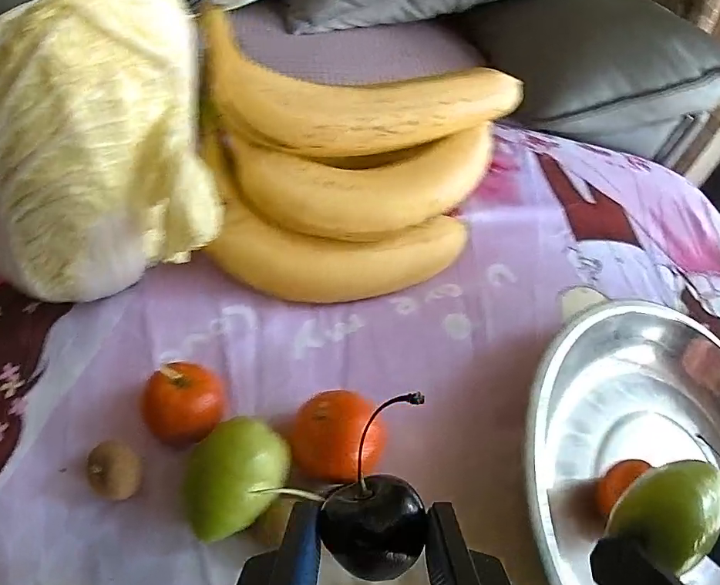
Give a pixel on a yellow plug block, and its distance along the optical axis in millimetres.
This image doesn't seem to have a yellow plug block in it.
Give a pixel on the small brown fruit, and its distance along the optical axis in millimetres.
(112, 469), 166 mm
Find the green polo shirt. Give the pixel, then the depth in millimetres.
I don't see a green polo shirt.
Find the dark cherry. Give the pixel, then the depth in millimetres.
(375, 535), 104 mm
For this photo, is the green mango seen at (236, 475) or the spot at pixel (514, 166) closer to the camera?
the green mango seen at (236, 475)
